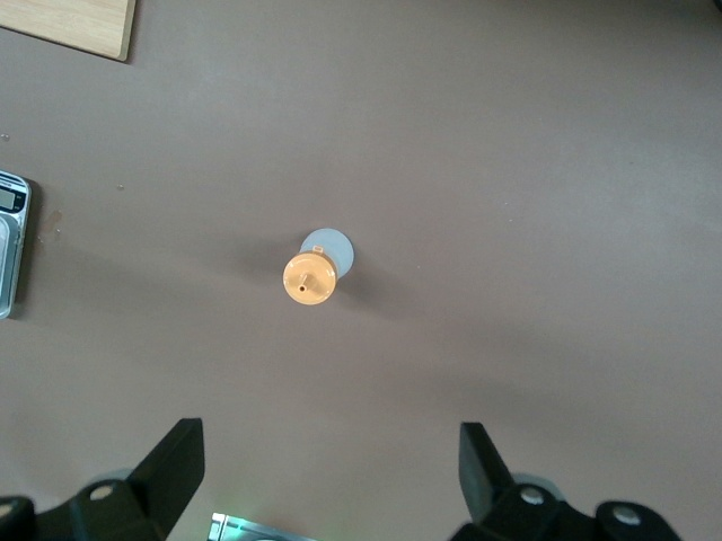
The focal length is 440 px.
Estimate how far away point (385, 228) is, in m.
0.582
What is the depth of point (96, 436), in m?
0.660
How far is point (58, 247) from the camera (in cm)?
60.2
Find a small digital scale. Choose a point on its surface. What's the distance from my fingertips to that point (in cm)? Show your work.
Where the fingertips would meet: pixel (335, 431), depth ≈ 16.4 cm
Small digital scale: pixel (14, 188), depth ≈ 56.7 cm
Ahead = object depth − fingertip depth = 56.7 − 16.4 = 40.3 cm
Right of the fingertips ≈ -44.8 cm
Down from the fingertips ≈ -16.9 cm
Total distance = √(ahead² + right² + down²) = √(40.3² + (-44.8)² + (-16.9)²) = 62.6 cm
